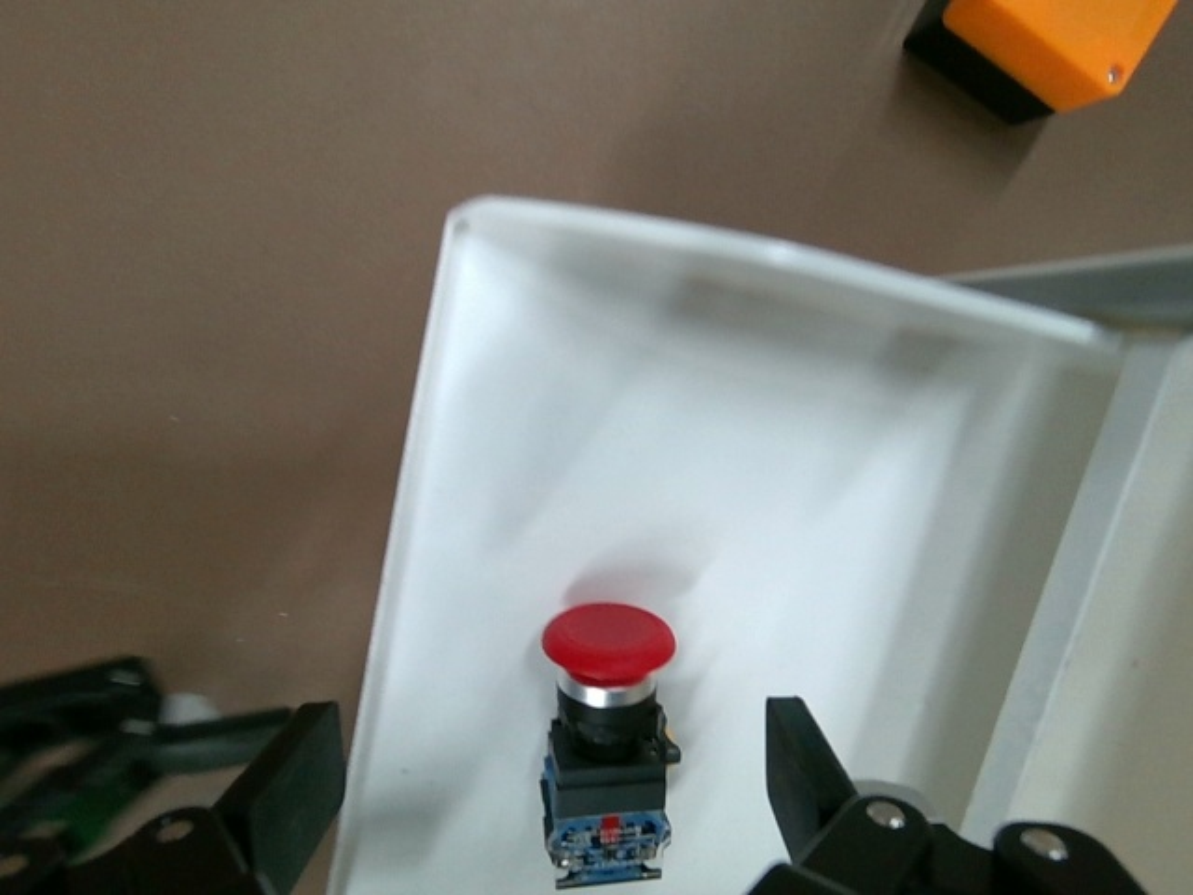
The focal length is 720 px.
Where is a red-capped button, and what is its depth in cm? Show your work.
Location: (606, 644)
Endpoints: (543, 645), (675, 645)
Span in the image = 675 - 543 = 132 px
Physical span: about 3.7 cm
Distance = focal length * physical span / span in the image = 720 * 3.7 / 132 = 20.2 cm
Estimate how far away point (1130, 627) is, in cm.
18.5
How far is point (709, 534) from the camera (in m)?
0.223
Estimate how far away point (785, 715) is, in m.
0.139
